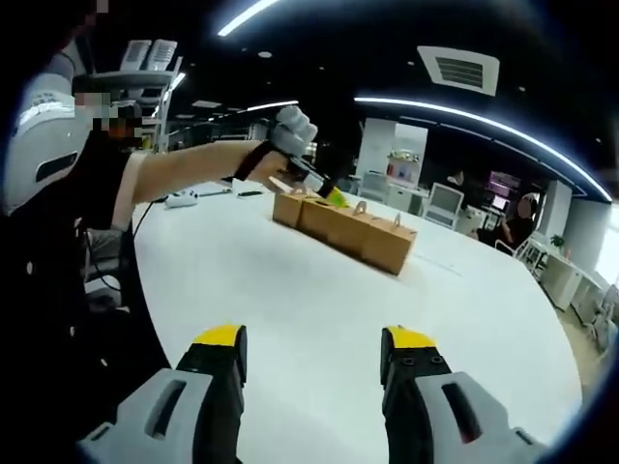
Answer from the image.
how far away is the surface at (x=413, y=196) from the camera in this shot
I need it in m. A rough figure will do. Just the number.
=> 3.0
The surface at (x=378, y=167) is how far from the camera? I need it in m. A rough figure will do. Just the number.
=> 5.1
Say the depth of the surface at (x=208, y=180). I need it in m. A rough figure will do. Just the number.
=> 0.3
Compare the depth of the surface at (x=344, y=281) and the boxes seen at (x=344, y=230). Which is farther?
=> boxes seen at (x=344, y=230)
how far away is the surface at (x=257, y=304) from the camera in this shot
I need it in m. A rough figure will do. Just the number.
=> 0.3
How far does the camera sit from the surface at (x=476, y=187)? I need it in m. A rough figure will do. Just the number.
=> 3.6
